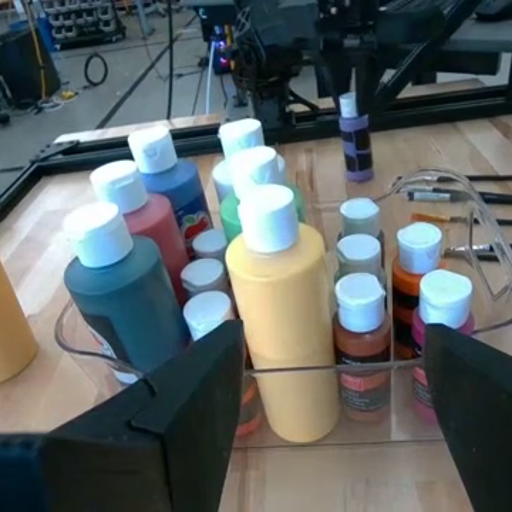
**Question:** Does moving the small purple bottle at (x=353, y=123) to the image centre require increasing its x-coordinate?
**Answer:** No.

**Question:** If this image were projected onto a thin screen and watched from in front of the screen, would the small purple bottle at (x=353, y=123) appear to the left or right of the tall yellow bottle at (x=275, y=255)?
**Answer:** Right.

**Question:** Suppose a radar at the camera lens pinged once. Would the echo off the small purple bottle at (x=353, y=123) arrive after the echo off the tall yellow bottle at (x=275, y=255)?
**Answer:** Yes.

**Question:** If the picture were mirrored top-to-bottom, would the small purple bottle at (x=353, y=123) then sit nearer the top edge than the tall yellow bottle at (x=275, y=255)?
**Answer:** No.

